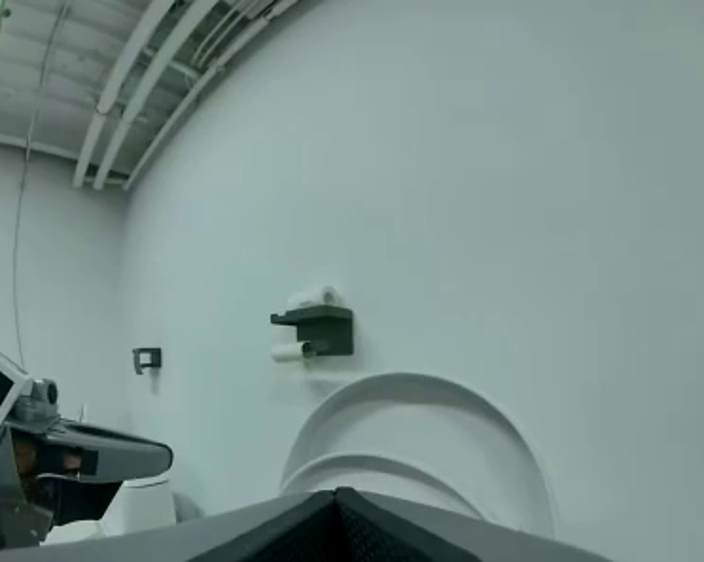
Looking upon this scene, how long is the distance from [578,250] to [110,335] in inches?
107.44

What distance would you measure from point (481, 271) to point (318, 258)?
377mm

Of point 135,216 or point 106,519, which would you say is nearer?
point 106,519

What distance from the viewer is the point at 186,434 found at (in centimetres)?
94.6

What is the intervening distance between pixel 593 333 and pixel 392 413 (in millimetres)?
330

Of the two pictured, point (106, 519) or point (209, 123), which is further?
point (209, 123)

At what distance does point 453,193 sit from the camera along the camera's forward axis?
0.543m

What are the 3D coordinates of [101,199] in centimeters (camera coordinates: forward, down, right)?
(198.3, -81.2, -208.4)

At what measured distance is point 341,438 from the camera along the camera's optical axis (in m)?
0.345

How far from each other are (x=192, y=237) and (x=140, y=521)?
1119 millimetres

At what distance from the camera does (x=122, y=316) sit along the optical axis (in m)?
1.709

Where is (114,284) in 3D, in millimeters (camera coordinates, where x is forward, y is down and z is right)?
(1927, -64, -1909)

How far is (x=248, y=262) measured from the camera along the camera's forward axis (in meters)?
0.872

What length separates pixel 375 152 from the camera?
0.673m

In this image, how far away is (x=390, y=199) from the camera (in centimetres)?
62.0

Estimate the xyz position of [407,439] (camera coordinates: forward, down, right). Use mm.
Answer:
(300, 184, 69)

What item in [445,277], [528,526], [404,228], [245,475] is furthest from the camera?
[245,475]

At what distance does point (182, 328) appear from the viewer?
3.536 feet

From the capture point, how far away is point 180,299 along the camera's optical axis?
1129 millimetres

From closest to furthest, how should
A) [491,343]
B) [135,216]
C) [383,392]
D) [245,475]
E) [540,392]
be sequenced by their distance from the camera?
[383,392], [540,392], [491,343], [245,475], [135,216]

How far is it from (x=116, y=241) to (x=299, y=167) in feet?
7.129

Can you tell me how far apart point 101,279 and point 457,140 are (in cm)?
254.8

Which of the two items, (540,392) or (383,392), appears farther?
(540,392)
